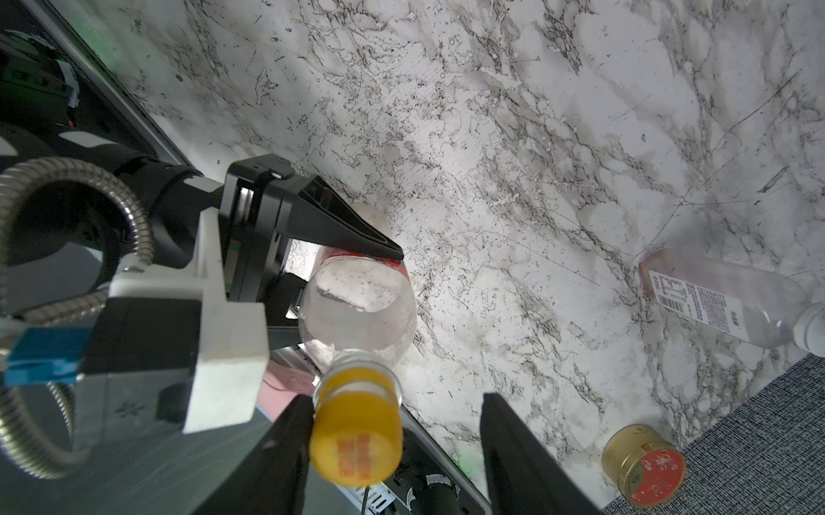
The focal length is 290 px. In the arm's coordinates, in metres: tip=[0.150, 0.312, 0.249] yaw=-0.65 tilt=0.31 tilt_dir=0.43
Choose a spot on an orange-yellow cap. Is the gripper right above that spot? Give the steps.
Orange-yellow cap: pixel (356, 441)
Going straight down, the gripper lands at: (403, 414)
Error right in the picture ≈ -0.015 m
Error up in the picture ≈ 0.000 m
Picture right, in the arm's axes = (cos(yaw), sin(yaw)) = (cos(-0.65), sin(-0.65)) = (0.796, -0.605)
Picture up, in the arm's axes = (-sin(yaw), cos(yaw)) = (0.605, 0.796)
Move = error right · picture right + error up · picture up = -0.015 · (0.796, -0.605) + 0.000 · (0.605, 0.796) = (-0.012, 0.009) m
Goal = tip + move = (0.150, 0.312) + (-0.012, 0.009) = (0.138, 0.321) m
Length of the move = √((-0.012)² + 0.009²) = 0.015 m
Lined up (within 0.02 m)? 0.015 < 0.02, so yes
